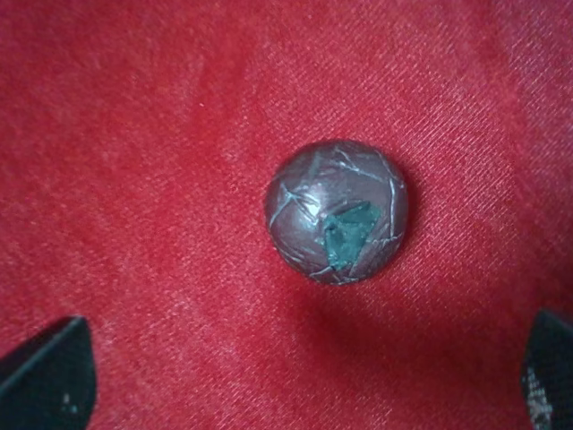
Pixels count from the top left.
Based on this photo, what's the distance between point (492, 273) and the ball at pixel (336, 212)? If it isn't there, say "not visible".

Around 0.078 metres.

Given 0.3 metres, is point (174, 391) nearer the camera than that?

Yes.

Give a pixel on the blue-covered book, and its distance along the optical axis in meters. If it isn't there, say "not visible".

not visible

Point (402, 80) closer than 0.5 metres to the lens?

Yes.

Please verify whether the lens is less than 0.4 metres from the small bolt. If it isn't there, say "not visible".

not visible

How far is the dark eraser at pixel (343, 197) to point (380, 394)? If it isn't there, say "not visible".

not visible

